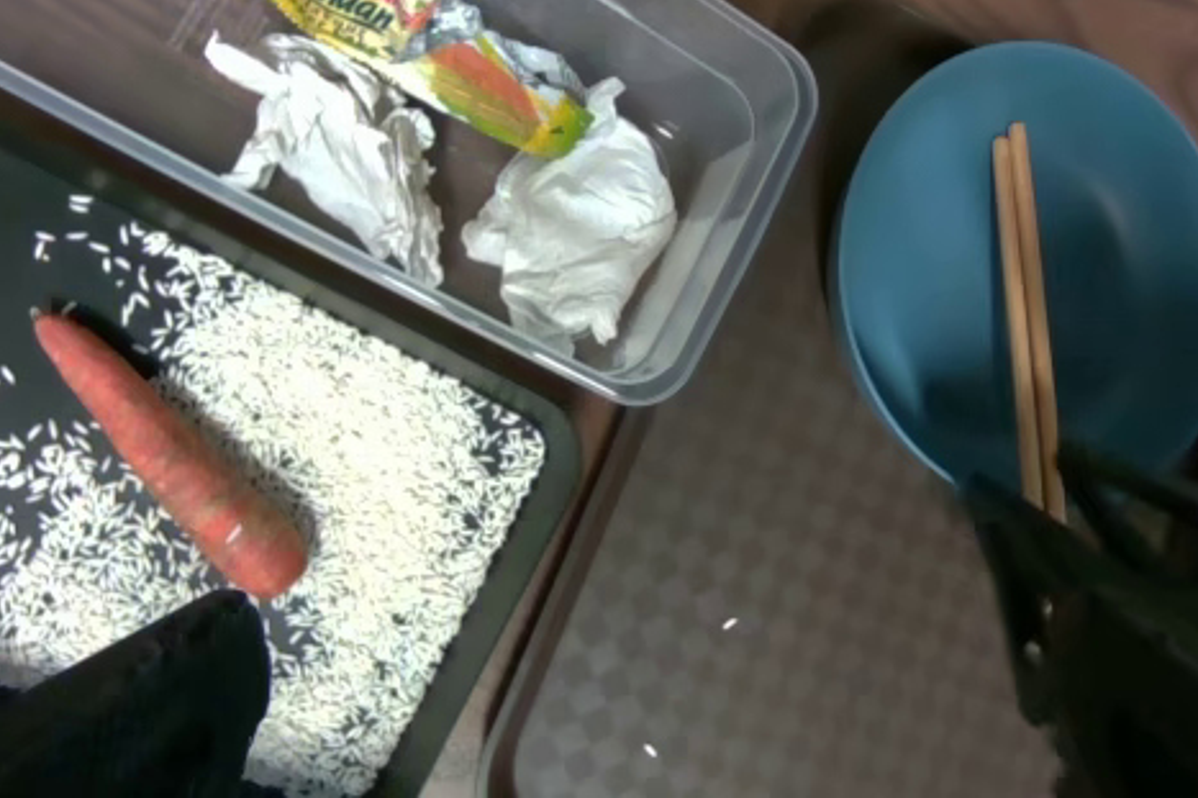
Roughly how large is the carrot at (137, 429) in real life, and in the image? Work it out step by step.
True size ~ 12.8 cm
Edges: (34, 326), (292, 583)
Size in pixels = sqrt((292 - 34)**2 + (583 - 326)**2) = 364 px
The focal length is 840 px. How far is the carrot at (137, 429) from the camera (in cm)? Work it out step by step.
Distance = focal length * true size / size in pixels = 840 * 12.8 / 364 = 29.5 cm
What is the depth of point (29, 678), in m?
0.293
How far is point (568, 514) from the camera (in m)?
0.346
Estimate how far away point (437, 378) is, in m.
0.334
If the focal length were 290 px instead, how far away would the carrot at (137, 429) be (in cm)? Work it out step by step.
Distance = focal length * true size / size in pixels = 290 * 12.8 / 364 = 10.2 cm
